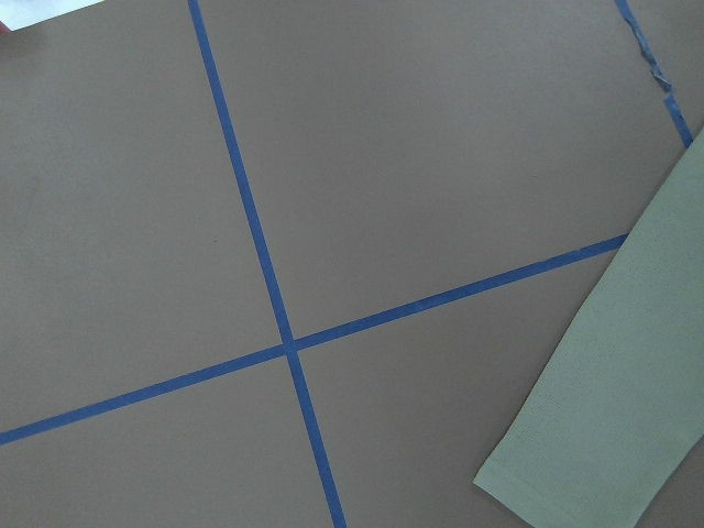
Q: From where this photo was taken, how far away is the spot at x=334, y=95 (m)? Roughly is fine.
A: 0.49 metres
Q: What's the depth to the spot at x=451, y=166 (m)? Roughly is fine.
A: 0.47 metres
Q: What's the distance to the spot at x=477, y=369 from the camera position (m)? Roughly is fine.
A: 0.43 metres
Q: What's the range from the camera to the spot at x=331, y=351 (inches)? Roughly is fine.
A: 17 inches
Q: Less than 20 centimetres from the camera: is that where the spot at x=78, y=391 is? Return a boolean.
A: false
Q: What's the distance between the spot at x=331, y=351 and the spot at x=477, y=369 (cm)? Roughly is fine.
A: 13 centimetres
